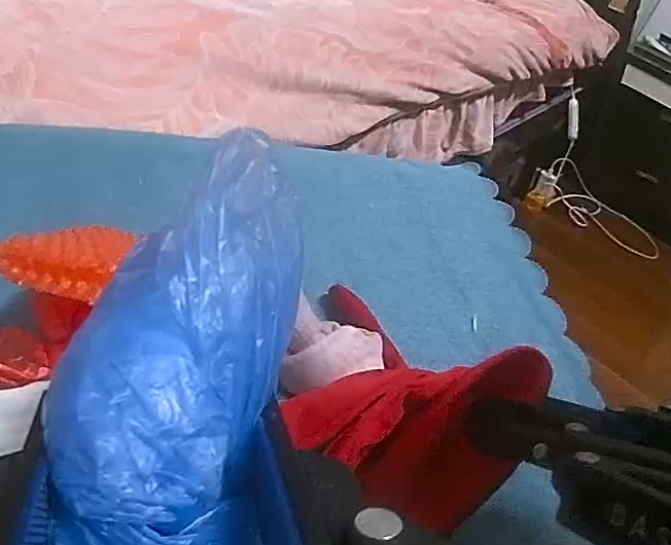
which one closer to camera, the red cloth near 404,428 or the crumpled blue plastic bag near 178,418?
the crumpled blue plastic bag
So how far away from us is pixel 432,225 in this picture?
43.5 cm
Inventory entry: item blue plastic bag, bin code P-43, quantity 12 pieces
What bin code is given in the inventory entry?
P-43
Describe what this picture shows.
A gripper's view of a crumpled, see-through blue plastic bag in front of red, orange and white items on a blue blanket, with a pink-covered bed and a wooden floor behind.
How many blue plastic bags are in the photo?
There is one blue plastic bag.
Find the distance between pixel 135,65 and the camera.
57.6 cm
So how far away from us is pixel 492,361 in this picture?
23.0 cm
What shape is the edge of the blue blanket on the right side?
Wavy, with rounded scallops
